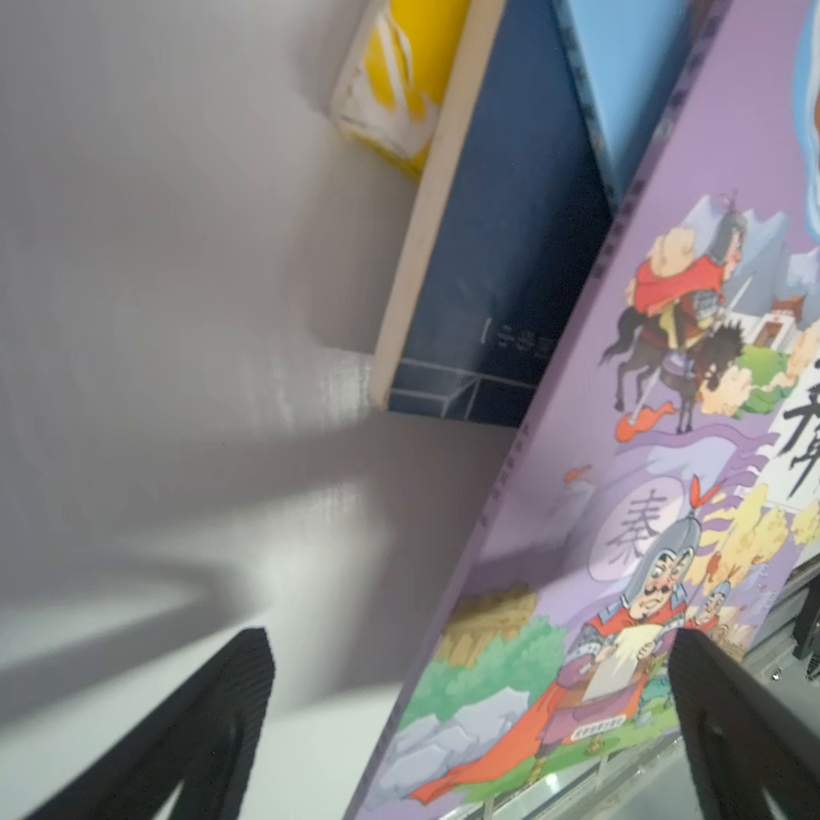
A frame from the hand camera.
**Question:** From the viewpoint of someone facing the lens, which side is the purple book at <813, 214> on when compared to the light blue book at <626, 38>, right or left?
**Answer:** Left.

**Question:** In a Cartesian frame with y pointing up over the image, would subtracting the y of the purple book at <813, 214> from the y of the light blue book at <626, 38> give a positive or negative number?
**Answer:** Positive.

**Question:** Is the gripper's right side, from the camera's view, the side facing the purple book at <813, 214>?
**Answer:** Yes.

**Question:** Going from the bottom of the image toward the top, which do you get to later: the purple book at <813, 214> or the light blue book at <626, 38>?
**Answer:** The light blue book.

